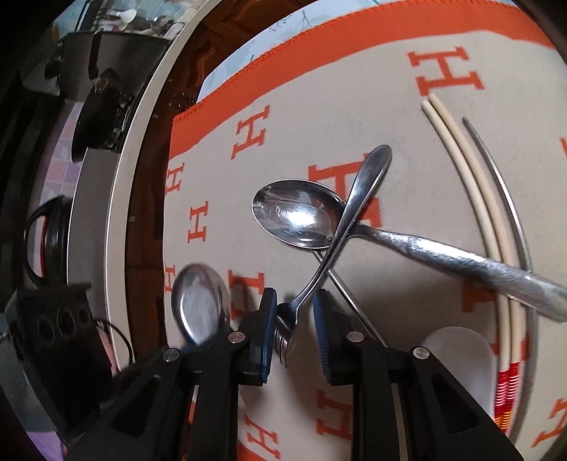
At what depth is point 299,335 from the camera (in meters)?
0.136

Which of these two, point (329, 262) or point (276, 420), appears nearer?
point (329, 262)

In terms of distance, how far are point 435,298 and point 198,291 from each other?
13.6 centimetres

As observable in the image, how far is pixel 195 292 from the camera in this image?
12.7cm

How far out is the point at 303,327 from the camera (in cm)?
13.5

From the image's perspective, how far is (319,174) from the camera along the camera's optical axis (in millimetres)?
136

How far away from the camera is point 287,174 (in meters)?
0.152

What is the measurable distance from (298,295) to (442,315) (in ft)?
0.292

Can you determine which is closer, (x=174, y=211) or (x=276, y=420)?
(x=276, y=420)

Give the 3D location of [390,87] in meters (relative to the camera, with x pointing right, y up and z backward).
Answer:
(0.064, 0.102, -0.104)

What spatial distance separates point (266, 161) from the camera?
0.549ft

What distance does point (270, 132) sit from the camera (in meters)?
0.167

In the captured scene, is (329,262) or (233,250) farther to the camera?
(233,250)

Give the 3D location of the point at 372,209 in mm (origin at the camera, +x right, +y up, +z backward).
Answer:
(44, 19, -113)

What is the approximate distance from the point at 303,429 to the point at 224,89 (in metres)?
0.386

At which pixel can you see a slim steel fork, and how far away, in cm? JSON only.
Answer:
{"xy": [340, 227], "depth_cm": 11.7}

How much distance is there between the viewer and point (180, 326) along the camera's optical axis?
11.8 centimetres

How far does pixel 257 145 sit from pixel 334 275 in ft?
0.425
